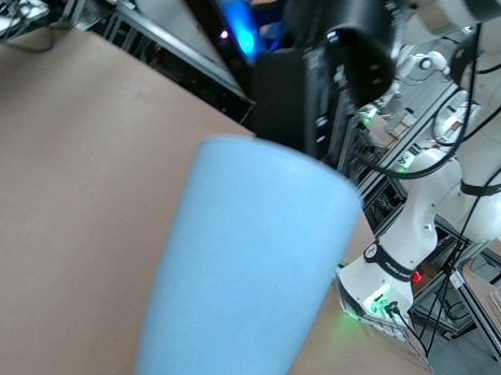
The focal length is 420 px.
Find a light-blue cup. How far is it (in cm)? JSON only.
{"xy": [265, 218], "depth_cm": 18.9}
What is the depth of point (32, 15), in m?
1.071
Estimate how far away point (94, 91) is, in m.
1.053
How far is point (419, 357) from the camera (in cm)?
103.9
